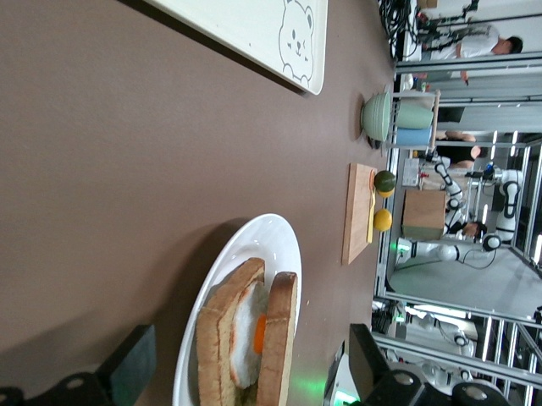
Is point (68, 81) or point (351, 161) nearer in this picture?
point (68, 81)

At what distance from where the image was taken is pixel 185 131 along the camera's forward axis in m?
0.236

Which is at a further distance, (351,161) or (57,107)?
(351,161)

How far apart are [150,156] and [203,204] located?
6.7 cm

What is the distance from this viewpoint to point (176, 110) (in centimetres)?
22.5

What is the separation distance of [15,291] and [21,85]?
9.0 cm

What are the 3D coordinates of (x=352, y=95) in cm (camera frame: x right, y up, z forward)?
(17.1, 24.2, 70.8)

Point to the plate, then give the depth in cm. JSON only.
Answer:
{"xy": [262, 244], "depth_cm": 33.0}

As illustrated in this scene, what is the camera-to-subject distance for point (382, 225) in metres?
1.127

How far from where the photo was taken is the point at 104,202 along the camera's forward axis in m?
0.181

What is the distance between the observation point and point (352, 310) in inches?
39.19

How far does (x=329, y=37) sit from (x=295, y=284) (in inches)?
16.63

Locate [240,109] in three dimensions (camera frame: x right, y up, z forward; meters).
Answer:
(-0.031, 0.089, 0.300)

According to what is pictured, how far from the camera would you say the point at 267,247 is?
33.8cm

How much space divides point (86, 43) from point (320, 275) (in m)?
0.533

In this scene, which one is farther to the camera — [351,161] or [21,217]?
[351,161]

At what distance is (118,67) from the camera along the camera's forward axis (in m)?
0.180

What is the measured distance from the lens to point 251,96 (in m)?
0.317
